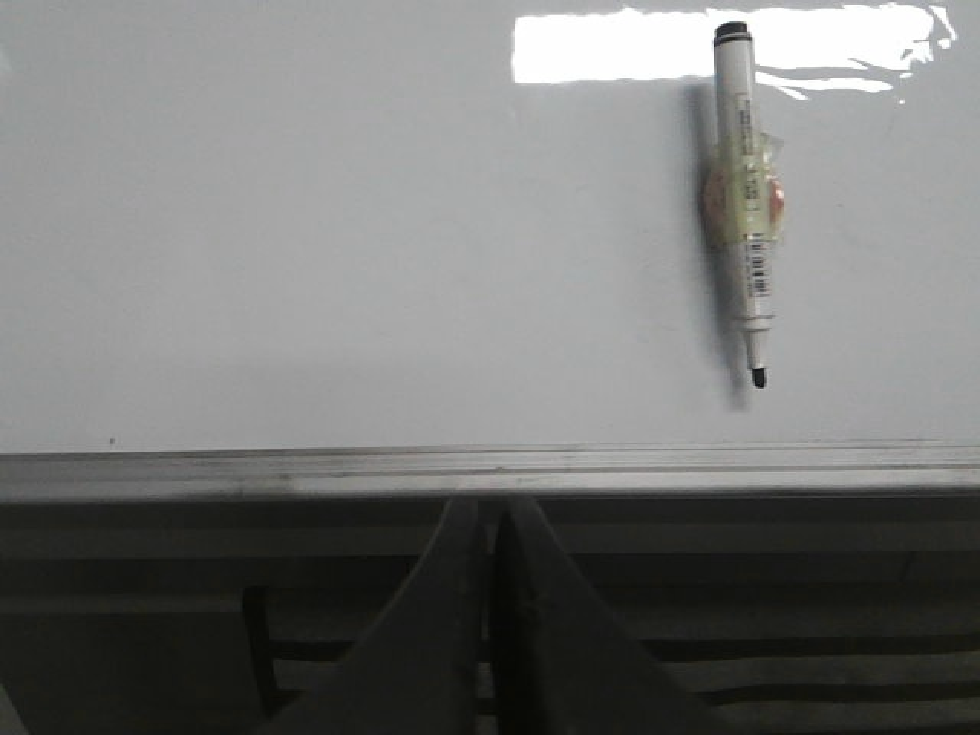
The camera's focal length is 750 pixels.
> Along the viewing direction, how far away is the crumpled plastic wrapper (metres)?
0.291 metres
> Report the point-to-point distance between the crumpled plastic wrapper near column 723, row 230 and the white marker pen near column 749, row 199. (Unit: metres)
0.015 metres
